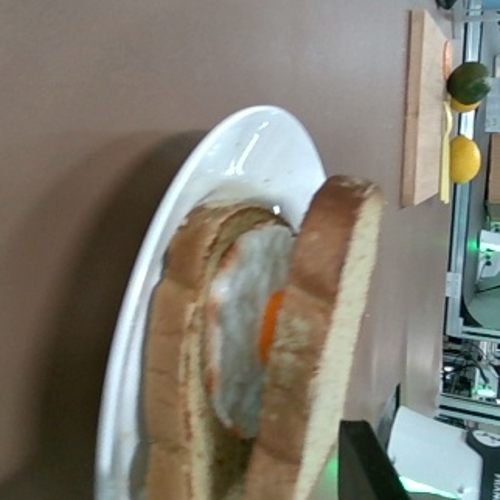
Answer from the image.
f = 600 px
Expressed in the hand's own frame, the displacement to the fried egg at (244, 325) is 2.7 cm to the right, 0.9 cm up and 7.5 cm forward.
